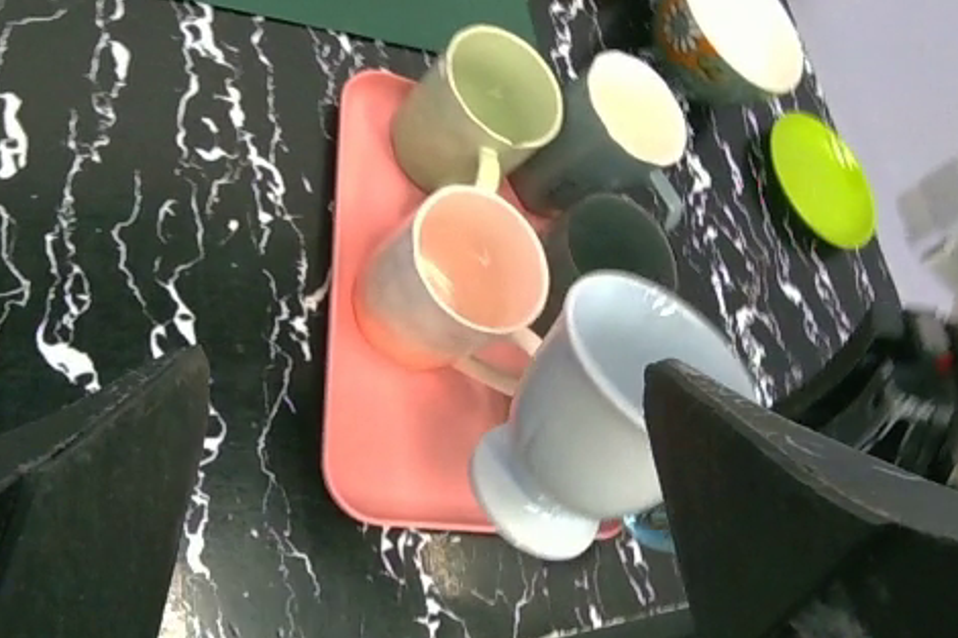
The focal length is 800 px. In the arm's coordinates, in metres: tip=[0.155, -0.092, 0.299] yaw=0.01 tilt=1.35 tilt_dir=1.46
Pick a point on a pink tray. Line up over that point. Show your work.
Pink tray: pixel (404, 431)
Where the gripper would land: (144, 547)
Offset right in the image ≈ 0.136 m
Offset up in the image ≈ 0.076 m
Image right, in the arm's axes = (cos(yaw), sin(yaw)) = (cos(0.01), sin(0.01)) = (1.000, 0.010)
Image up, in the arm's axes = (-sin(yaw), cos(yaw)) = (-0.010, 1.000)
Move = offset right × image right + offset up × image up = 0.136 × (1.000, 0.010) + 0.076 × (-0.010, 1.000) = (0.135, 0.077) m
Target = tip + move = (0.155, -0.092) + (0.135, 0.077) = (0.290, -0.015) m
Length of the move = √(0.135² + 0.077²) = 0.155 m
Lined up before the move (within 0.02 m)? 0.155 ≥ 0.02, so no
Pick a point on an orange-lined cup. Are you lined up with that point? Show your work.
Orange-lined cup: pixel (441, 314)
Where the gripper would land: (144, 547)
Offset right in the image ≈ 0.115 m
Offset up in the image ≈ 0.115 m
Image right, in the arm's axes = (cos(yaw), sin(yaw)) = (cos(0.01), sin(0.01)) = (1.000, 0.010)
Image up, in the arm's axes = (-sin(yaw), cos(yaw)) = (-0.010, 1.000)
Move = offset right × image right + offset up × image up = 0.115 × (1.000, 0.010) + 0.115 × (-0.010, 1.000) = (0.114, 0.116) m
Target = tip + move = (0.155, -0.092) + (0.114, 0.116) = (0.269, 0.024) m
Length of the move = √(0.114² + 0.116²) = 0.163 m
Lined up (within 0.02 m)? 0.163 ≥ 0.02, so no
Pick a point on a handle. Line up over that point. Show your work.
Handle: pixel (475, 369)
Where the gripper would land: (144, 547)
Offset right in the image ≈ 0.170 m
Offset up in the image ≈ 0.112 m
Image right, in the arm's axes = (cos(yaw), sin(yaw)) = (cos(0.01), sin(0.01)) = (1.000, 0.010)
Image up, in the arm's axes = (-sin(yaw), cos(yaw)) = (-0.010, 1.000)
Move = offset right × image right + offset up × image up = 0.170 × (1.000, 0.010) + 0.112 × (-0.010, 1.000) = (0.169, 0.114) m
Target = tip + move = (0.155, -0.092) + (0.169, 0.114) = (0.324, 0.022) m
Length of the move = √(0.169² + 0.114²) = 0.204 m
Lined up before the move (within 0.02 m)? 0.204 ≥ 0.02, so no
